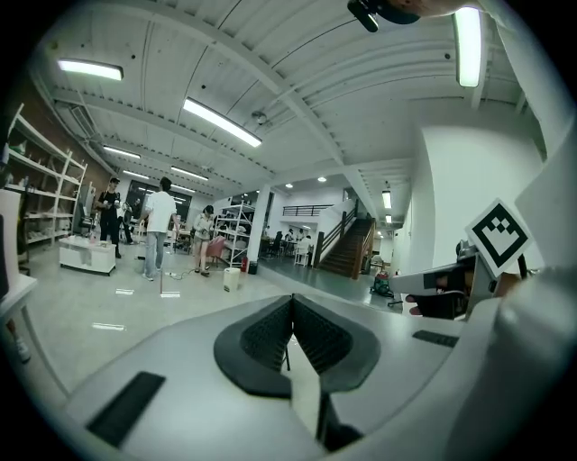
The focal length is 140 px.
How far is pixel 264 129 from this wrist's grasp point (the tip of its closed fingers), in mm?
2652

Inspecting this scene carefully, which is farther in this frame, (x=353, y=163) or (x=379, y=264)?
(x=379, y=264)

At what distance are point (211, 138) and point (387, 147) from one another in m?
3.391

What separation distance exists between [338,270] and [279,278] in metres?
2.120

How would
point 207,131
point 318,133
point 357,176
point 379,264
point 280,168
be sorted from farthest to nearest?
1. point 379,264
2. point 280,168
3. point 357,176
4. point 207,131
5. point 318,133

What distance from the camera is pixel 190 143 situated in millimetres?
2528

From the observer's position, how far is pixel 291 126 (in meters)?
1.913

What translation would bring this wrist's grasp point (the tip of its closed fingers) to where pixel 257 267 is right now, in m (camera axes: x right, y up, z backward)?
(-0.951, -1.067, -3.618)

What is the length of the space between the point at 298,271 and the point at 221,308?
94.65 inches

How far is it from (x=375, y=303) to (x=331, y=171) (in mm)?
2671

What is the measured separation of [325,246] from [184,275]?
4411mm

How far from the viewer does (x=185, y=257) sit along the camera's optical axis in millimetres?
3481

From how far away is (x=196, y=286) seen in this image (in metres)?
2.064

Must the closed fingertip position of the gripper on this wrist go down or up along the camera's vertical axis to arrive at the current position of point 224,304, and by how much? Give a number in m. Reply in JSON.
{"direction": "down", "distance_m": 1.091}

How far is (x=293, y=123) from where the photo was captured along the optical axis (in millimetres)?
1850

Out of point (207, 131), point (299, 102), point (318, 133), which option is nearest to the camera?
point (299, 102)

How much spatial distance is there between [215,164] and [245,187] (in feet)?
4.715

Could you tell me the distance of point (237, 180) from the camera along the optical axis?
462.6 cm

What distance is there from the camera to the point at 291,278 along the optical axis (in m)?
2.947

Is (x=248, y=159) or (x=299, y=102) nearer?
(x=299, y=102)

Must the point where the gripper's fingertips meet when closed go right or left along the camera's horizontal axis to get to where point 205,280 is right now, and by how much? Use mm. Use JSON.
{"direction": "left", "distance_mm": 1752}

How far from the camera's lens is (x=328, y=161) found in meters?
2.645

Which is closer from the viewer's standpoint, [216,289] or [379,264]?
[216,289]

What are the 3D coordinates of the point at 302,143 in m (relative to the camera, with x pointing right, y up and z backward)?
(0.223, 1.605, -2.318)

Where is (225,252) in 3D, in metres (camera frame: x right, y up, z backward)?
(-2.062, -0.767, -4.067)

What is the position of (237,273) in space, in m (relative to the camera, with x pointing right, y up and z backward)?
(-0.982, -0.831, -2.363)

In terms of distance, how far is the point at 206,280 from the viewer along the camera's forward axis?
2426mm
